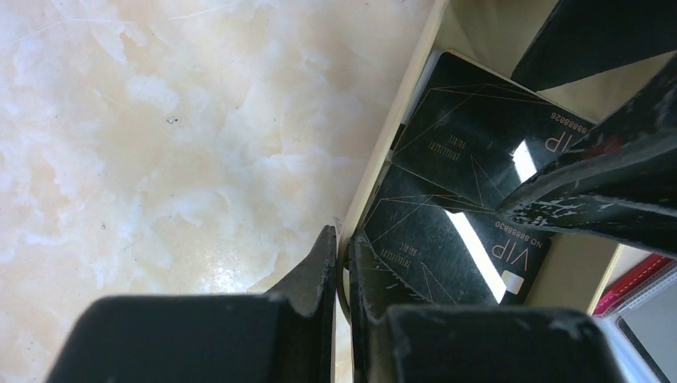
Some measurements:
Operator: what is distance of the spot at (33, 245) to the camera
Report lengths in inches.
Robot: About 6.8 inches from the camera.
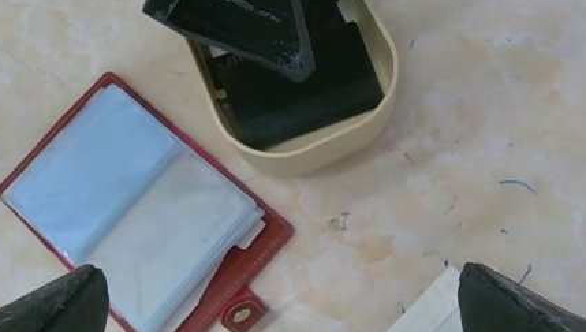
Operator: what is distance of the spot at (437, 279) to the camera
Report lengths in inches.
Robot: About 12.1 inches from the camera.
